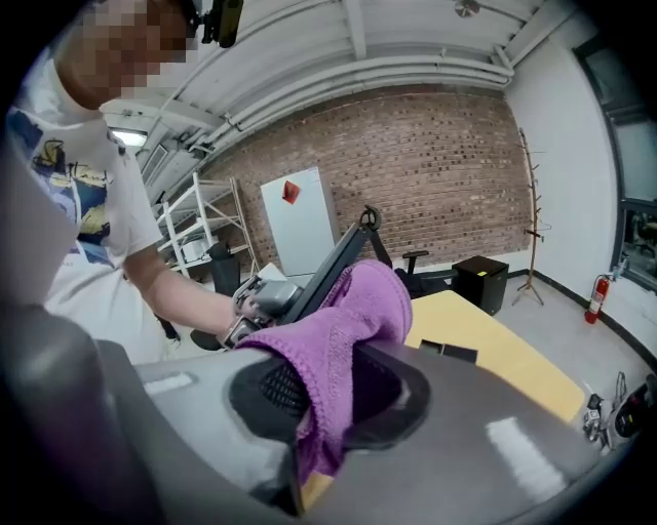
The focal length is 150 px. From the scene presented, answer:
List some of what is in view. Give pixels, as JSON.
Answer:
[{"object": "slab", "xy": [334, 260]}, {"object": "cloth", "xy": [349, 329]}]

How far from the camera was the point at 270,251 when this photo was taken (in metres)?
2.025

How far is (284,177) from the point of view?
1071mm

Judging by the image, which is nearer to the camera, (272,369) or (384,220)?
(272,369)

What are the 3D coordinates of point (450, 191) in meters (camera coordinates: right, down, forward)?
(1.249, -0.757, 1.335)

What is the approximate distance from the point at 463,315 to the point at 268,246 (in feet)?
6.862

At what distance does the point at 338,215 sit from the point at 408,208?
0.759 m

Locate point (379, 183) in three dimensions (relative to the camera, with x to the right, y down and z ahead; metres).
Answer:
(0.491, -0.833, 1.489)

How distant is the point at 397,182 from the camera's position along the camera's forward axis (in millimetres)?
1444

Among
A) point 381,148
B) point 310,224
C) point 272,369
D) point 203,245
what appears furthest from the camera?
point 203,245

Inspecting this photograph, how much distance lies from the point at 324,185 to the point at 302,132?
2.955 ft

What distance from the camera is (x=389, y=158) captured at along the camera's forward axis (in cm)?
138.3

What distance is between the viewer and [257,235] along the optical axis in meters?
1.990

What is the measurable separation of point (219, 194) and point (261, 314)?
2444 mm

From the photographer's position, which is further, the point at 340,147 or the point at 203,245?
the point at 203,245

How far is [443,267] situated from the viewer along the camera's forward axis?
1582 mm

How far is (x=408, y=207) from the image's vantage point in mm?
1503

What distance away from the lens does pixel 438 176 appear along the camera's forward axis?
1.321 meters
